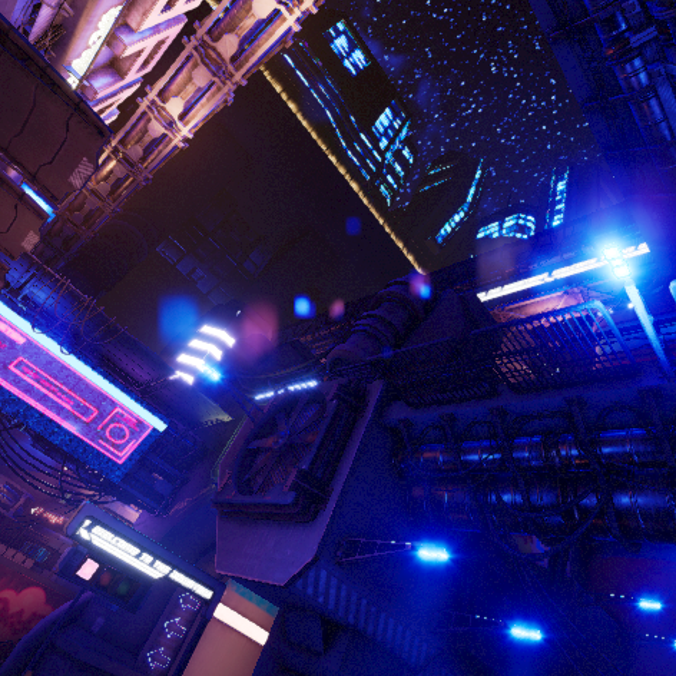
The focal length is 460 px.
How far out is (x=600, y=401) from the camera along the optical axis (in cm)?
993

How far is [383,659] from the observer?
44.2ft

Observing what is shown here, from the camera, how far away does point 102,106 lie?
1858 cm

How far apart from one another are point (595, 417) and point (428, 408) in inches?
170

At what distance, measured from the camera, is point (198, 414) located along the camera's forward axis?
29.7 m

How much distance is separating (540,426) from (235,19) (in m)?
19.8

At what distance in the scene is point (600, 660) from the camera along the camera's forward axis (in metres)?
20.9

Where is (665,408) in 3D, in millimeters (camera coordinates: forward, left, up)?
(9442, -7014, -1494)

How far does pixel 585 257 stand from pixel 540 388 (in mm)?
36708

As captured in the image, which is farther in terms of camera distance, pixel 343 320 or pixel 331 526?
pixel 343 320

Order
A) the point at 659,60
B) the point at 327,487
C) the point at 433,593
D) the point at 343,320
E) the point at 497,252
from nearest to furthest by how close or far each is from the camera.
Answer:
the point at 659,60
the point at 327,487
the point at 433,593
the point at 497,252
the point at 343,320

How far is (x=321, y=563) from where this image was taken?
11.9 m

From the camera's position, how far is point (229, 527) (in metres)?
15.0

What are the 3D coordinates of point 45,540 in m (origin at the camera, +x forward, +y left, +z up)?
(45.18, 26.00, -17.88)

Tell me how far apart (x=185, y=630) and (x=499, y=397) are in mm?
26449

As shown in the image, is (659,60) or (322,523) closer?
(659,60)

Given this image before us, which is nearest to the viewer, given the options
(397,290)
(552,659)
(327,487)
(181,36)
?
(327,487)

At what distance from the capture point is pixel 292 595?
12.4 m

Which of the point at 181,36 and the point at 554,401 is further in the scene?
the point at 181,36

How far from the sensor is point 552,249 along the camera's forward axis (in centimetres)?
4557

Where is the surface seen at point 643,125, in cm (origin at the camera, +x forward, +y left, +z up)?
(1024, -749, 521)

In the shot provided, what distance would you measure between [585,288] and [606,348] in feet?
19.9

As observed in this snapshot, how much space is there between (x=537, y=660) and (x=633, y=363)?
1604 cm
